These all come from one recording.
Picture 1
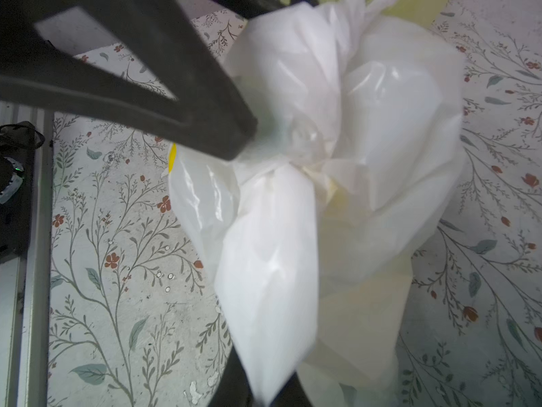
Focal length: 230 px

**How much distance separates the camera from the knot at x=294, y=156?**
7 centimetres

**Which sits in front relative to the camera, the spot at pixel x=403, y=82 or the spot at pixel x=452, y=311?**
the spot at pixel x=403, y=82

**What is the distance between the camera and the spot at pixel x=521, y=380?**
20 centimetres

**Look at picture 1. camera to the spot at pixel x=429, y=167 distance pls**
9 centimetres

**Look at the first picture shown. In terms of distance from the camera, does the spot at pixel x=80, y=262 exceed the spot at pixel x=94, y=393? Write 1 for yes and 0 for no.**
1

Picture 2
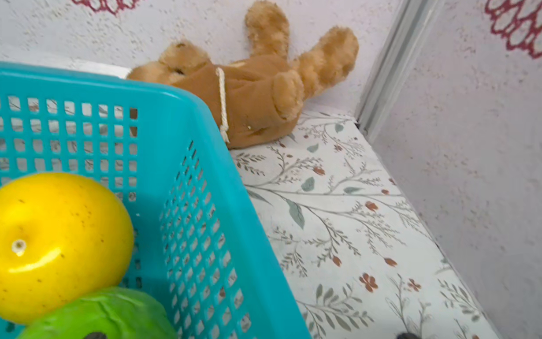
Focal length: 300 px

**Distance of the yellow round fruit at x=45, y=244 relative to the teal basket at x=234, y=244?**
11 centimetres

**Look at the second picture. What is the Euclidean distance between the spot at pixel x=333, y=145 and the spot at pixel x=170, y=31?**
30 centimetres

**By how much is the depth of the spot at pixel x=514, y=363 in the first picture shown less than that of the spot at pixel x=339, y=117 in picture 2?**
32 centimetres

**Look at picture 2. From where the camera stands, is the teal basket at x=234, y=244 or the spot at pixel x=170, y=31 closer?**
the teal basket at x=234, y=244

